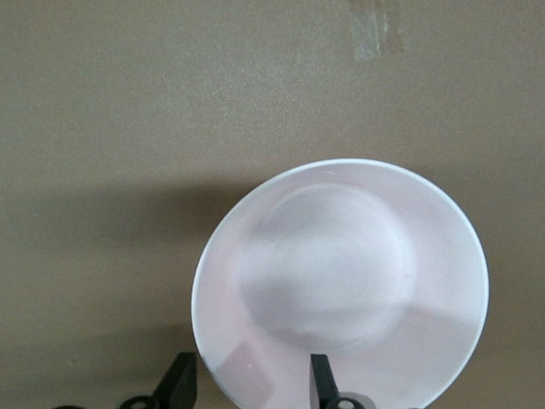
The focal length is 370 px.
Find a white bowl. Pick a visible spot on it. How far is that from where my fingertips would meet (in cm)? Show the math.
Where the fingertips would meet: pixel (252, 372), depth ≈ 16.4 cm
White bowl: pixel (345, 259), depth ≈ 18.6 cm
Forward = object depth − fingertip depth = 18.6 − 16.4 = 2.2 cm
Right of the fingertips ≈ 4.6 cm
Down from the fingertips ≈ -4.9 cm
Total distance = √(forward² + right² + down²) = √(2.2² + 4.6² + (-4.9)²) = 7.1 cm
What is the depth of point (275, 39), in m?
0.161
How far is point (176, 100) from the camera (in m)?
0.165
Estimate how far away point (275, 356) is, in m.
0.186
